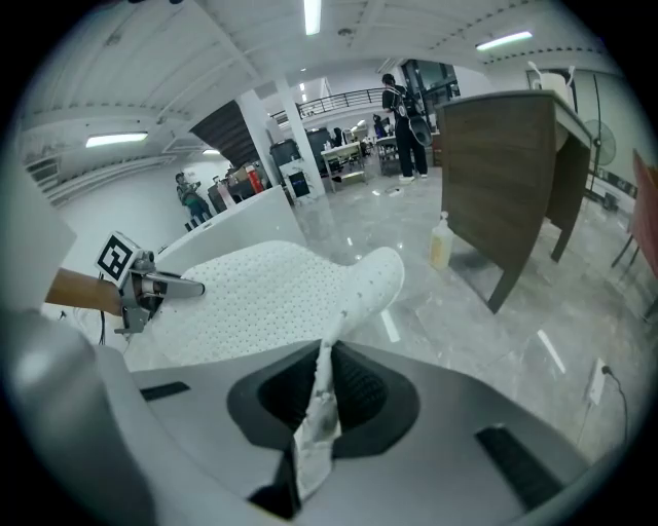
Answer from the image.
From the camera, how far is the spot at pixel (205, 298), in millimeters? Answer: 246
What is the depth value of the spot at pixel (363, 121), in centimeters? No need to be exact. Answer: 599
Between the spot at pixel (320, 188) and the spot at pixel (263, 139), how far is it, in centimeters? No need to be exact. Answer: 198
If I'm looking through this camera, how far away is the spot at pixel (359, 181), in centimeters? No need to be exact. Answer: 322
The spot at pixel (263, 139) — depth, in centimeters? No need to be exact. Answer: 291
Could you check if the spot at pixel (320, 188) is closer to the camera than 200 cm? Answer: no
